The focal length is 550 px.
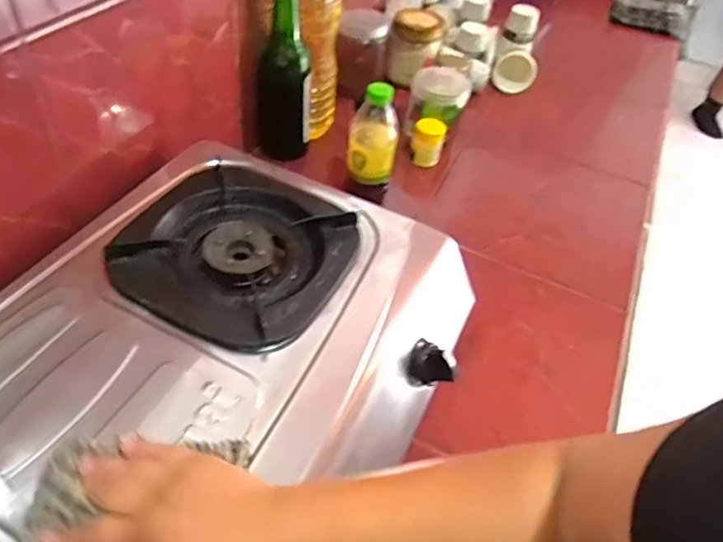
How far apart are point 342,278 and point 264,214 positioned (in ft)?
0.425

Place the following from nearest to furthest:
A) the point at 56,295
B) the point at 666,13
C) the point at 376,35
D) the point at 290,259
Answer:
the point at 56,295 → the point at 290,259 → the point at 376,35 → the point at 666,13

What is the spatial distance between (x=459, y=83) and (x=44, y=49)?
2.105ft

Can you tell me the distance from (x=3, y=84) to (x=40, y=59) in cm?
4.4

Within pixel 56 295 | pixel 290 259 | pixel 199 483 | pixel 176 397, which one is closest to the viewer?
pixel 199 483

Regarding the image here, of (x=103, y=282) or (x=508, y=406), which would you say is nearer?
(x=103, y=282)

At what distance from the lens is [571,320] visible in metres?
0.714

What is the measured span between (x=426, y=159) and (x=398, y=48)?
26.8cm

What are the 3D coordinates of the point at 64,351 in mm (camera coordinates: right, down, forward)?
(-254, 69, 454)

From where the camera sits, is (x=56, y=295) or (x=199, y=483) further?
(x=56, y=295)

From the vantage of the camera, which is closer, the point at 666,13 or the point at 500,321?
the point at 500,321

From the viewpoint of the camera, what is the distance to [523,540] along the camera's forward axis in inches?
12.25

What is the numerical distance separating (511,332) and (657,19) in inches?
45.63

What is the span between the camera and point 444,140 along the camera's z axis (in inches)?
36.18

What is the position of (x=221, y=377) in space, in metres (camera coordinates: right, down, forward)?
(-0.116, 0.088, 0.448)

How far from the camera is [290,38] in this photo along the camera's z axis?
30.09 inches

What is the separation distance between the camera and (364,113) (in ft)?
2.506

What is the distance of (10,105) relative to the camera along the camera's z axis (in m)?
0.456

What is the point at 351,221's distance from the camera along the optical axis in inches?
23.26

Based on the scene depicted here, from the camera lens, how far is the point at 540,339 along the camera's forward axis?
0.692 metres

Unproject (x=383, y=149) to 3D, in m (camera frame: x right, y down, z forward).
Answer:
(0.031, -0.175, 0.790)

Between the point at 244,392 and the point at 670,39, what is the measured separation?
4.701ft

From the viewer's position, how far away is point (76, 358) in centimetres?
45.1
